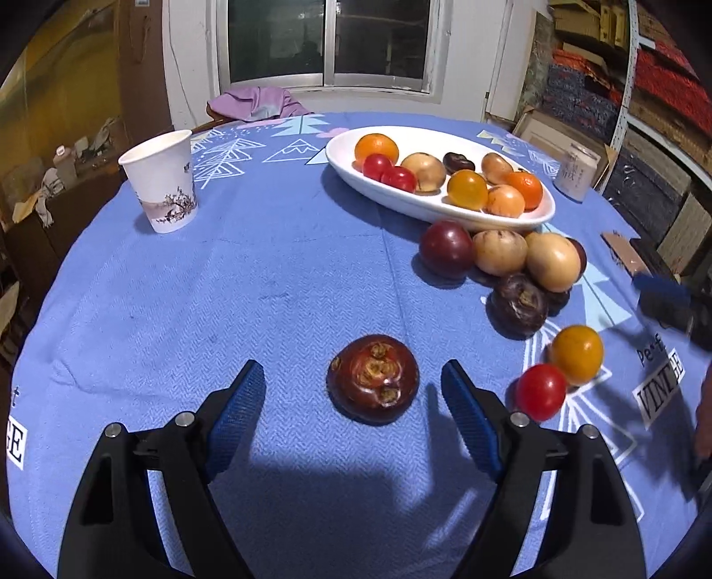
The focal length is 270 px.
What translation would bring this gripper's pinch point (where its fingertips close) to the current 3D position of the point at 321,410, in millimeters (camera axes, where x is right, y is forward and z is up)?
(-14, -11, -20)

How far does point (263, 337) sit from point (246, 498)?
0.086 metres

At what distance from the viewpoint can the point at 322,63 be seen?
101.1cm

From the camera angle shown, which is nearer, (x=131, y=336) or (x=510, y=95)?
(x=131, y=336)

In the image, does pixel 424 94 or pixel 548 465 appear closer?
pixel 548 465

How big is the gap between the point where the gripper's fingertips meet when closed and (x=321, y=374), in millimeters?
16

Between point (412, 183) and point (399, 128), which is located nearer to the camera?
point (412, 183)

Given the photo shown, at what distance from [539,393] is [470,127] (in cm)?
63.4

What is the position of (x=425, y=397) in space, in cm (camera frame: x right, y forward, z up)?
(3.6, 12.6, -5.2)

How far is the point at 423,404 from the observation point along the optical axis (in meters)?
0.123

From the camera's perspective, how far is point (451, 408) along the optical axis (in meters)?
0.099

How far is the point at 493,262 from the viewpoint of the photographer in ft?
0.536

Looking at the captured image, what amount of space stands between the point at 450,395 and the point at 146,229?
0.952 ft

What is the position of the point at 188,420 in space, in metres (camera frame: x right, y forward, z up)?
(-0.050, 0.066, -0.039)

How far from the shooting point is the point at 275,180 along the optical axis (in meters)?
0.275

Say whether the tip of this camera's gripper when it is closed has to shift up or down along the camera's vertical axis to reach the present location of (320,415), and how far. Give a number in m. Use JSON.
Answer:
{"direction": "down", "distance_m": 0.022}

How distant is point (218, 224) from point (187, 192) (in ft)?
0.148

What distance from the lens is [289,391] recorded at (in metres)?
0.125

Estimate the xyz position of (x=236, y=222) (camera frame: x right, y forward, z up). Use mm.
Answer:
(-101, 218, 61)

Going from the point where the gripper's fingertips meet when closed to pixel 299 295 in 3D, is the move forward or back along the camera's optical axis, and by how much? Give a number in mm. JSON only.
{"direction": "forward", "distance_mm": 35}

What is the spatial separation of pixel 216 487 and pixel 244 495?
1.4 centimetres

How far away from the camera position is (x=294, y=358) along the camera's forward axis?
0.137 metres

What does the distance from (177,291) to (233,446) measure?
0.130 m

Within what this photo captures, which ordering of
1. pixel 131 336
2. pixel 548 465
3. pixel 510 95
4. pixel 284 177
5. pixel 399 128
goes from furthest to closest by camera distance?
pixel 510 95 → pixel 399 128 → pixel 284 177 → pixel 131 336 → pixel 548 465

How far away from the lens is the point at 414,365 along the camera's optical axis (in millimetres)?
116

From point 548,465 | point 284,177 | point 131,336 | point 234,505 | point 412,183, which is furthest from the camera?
point 284,177

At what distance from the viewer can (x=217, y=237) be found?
0.668 feet
